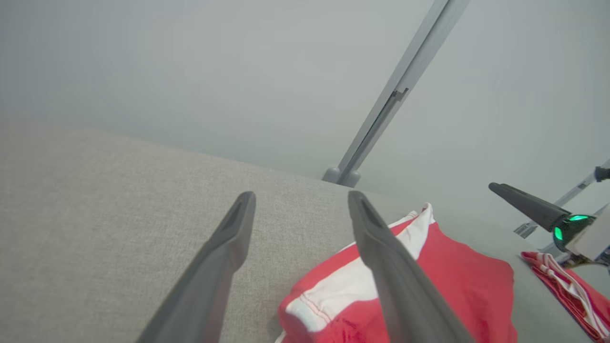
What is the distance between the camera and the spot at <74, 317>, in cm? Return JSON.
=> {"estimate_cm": 12.6}
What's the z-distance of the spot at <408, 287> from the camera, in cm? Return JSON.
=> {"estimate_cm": 6.1}
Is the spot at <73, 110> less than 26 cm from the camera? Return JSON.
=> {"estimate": false}
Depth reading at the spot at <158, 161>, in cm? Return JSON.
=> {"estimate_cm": 26.2}
